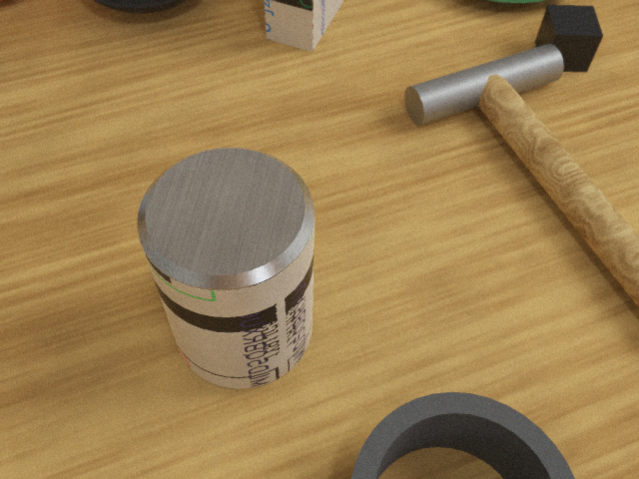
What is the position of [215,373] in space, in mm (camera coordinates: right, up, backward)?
(-52, -66, -336)

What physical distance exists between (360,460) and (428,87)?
25.6 centimetres

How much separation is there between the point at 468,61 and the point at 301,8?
0.13 m

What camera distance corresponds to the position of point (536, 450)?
28.9 cm

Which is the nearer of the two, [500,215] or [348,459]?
[348,459]

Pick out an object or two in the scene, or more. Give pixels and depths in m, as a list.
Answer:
- can [233,262]: 0.266 m
- cube [571,34]: 0.467 m

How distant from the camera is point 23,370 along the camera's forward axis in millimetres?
356

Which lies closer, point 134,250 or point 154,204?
point 154,204

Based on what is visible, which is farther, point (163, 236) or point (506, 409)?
point (506, 409)

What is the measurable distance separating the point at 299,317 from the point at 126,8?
0.30m

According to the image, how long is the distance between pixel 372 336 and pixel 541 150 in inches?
6.31

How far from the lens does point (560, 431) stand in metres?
0.34

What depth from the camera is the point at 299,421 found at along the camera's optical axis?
0.34 meters

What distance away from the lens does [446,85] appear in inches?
17.55

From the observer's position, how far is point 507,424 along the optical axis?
0.29 meters

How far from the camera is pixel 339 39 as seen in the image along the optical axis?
51.0 cm

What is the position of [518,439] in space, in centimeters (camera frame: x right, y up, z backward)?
(8.6, -8.7, -29.4)

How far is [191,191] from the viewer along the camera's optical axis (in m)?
0.29
